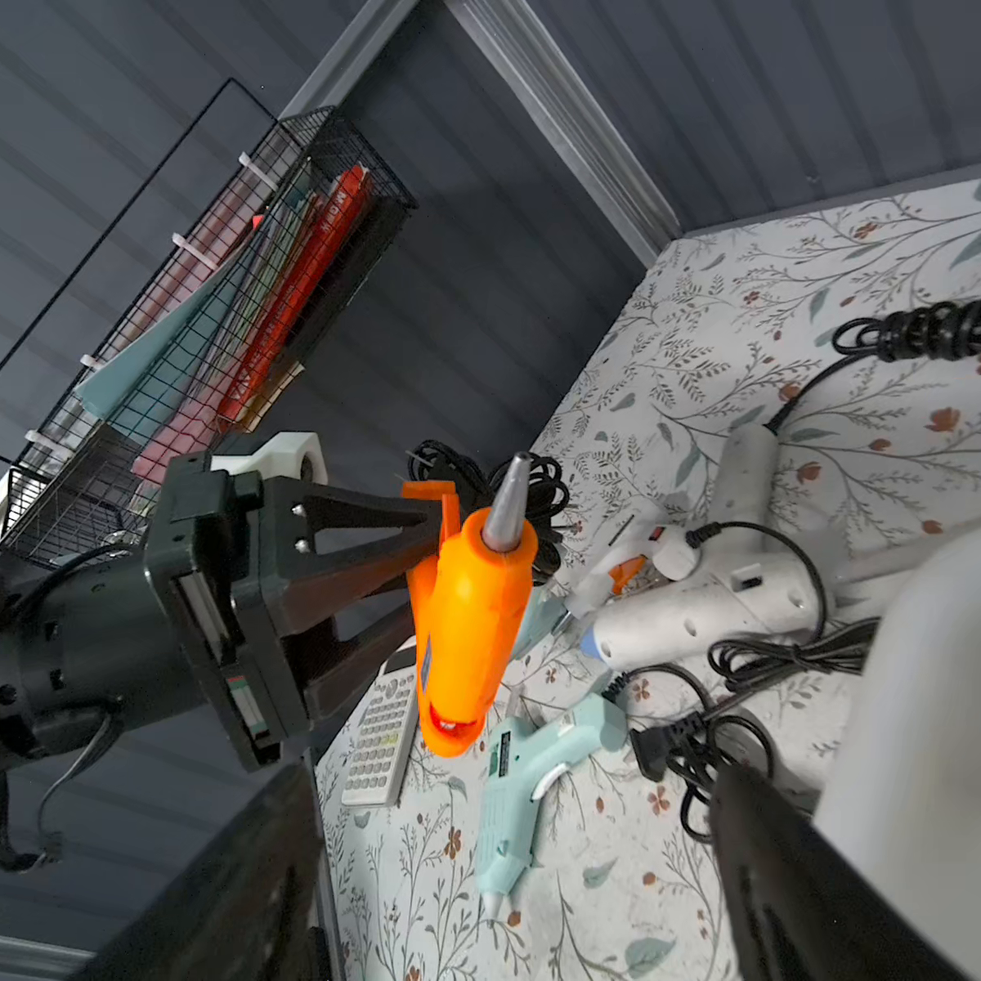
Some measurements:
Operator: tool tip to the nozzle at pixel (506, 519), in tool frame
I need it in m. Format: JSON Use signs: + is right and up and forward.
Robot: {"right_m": -0.006, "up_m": 0.011, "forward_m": 0.069}
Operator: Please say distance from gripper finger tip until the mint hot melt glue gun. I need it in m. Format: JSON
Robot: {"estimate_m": 0.302}
